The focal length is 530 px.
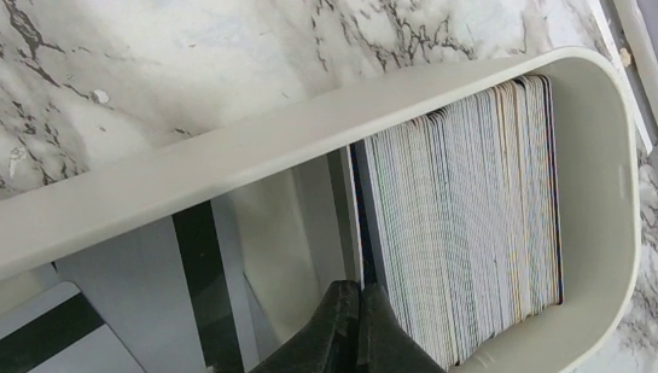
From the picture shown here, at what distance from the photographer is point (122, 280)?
0.169m

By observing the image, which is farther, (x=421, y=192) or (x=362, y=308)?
(x=421, y=192)

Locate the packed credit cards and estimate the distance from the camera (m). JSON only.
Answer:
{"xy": [470, 223], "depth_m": 0.161}

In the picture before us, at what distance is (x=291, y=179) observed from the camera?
192 mm

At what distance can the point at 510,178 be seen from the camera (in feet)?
0.538

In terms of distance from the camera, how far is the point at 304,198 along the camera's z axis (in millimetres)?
195

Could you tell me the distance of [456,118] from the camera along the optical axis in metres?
0.152

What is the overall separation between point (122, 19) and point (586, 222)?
16.3cm

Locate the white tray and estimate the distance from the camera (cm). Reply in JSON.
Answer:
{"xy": [603, 211], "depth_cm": 17.0}

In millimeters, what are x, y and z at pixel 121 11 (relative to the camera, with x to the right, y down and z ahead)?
(-61, -51, 164)

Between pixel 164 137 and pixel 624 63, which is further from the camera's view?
pixel 624 63

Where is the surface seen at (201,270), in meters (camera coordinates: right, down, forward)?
(-0.043, 0.029, 0.180)

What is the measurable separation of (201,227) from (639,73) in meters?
0.263

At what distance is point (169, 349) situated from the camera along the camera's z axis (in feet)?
0.584

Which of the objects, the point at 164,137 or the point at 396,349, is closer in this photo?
the point at 396,349

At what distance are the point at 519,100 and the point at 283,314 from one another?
0.368 ft

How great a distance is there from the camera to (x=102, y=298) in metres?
0.167

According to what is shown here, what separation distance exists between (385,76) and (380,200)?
6.9 centimetres

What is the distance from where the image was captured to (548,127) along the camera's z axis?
0.167 m
